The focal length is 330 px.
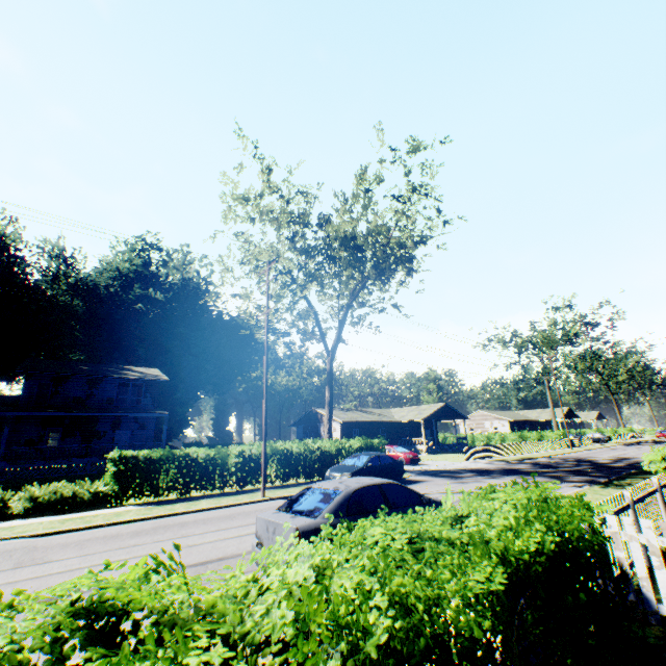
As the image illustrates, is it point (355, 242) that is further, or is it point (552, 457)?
point (552, 457)

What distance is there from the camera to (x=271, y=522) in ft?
19.9

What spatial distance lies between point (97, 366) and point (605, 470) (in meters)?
42.7

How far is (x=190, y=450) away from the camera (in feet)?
53.9

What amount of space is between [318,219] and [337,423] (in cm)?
2829

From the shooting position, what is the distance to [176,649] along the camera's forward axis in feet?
4.13

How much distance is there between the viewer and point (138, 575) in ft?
6.26

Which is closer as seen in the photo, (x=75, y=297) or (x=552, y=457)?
(x=552, y=457)

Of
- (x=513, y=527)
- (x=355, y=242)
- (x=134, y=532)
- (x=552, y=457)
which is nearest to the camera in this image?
(x=513, y=527)

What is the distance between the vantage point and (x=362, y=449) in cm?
2344

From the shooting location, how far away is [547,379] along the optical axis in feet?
158

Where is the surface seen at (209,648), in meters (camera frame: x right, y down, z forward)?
(-0.60, 1.53, 1.61)

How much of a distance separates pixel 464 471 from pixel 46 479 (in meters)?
35.1

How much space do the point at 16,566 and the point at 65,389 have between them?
26982 mm

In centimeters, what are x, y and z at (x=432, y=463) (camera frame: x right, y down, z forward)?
(887, 1166, 2973)

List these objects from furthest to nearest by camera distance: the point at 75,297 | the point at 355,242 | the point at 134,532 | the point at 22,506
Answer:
the point at 75,297, the point at 355,242, the point at 22,506, the point at 134,532

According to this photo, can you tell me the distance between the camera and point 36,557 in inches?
322

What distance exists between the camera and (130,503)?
50.5 ft

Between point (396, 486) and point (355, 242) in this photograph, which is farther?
point (355, 242)

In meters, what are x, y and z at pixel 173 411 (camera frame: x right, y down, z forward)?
(-23.28, 11.45, 48.53)

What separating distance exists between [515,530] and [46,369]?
36.3 m

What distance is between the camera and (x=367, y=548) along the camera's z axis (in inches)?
102

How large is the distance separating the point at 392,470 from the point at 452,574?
17368mm
